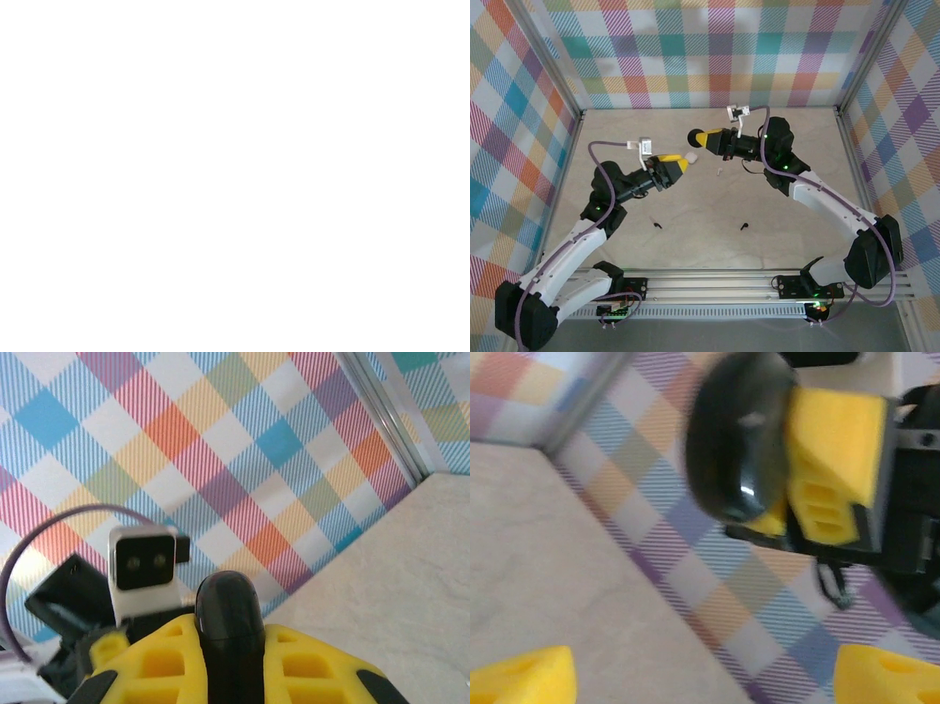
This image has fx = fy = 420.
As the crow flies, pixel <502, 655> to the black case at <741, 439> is 0.454 m.
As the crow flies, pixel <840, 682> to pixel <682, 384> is 0.798 m.
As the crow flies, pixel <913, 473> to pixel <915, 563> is 0.037 m.
